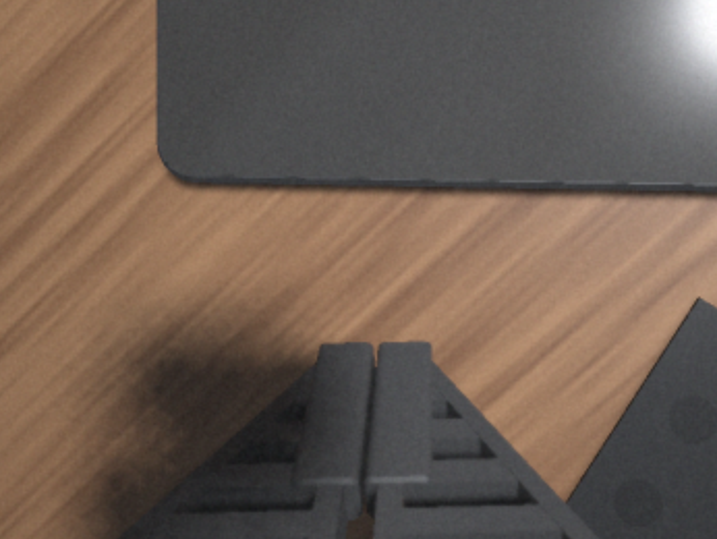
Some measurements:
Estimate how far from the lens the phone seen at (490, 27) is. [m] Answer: About 0.132 metres
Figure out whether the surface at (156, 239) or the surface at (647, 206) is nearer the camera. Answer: The surface at (647, 206)
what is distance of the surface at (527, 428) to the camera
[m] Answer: About 0.154 metres
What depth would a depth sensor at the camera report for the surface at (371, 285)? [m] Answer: About 0.159 metres
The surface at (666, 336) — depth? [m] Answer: About 0.141 metres
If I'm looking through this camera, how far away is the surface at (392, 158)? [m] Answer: About 0.143 metres
